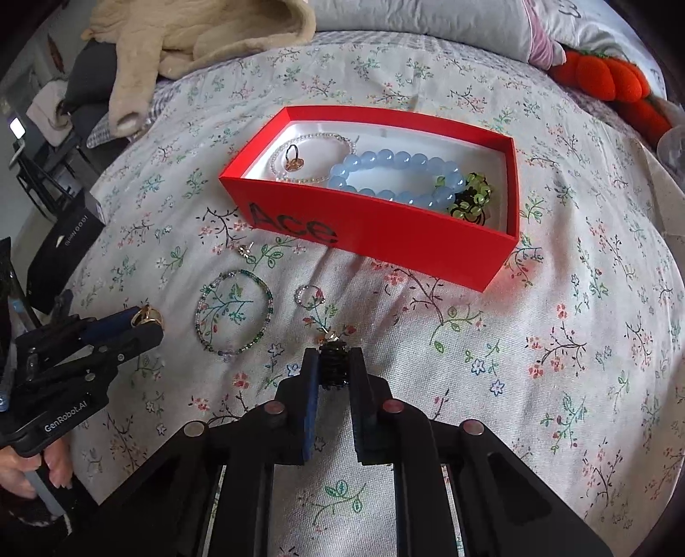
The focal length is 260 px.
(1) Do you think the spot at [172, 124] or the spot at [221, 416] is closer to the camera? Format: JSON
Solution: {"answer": "spot at [221, 416]"}
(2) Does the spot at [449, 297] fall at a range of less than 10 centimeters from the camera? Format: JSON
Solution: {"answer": false}
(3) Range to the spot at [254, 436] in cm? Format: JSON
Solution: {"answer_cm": 6.3}
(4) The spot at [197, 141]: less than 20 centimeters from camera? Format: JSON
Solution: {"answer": false}
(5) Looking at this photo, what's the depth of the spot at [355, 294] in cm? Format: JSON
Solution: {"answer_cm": 16.1}
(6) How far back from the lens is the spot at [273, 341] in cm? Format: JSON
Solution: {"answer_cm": 15.7}
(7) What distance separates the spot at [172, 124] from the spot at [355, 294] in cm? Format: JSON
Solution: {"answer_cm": 50.1}
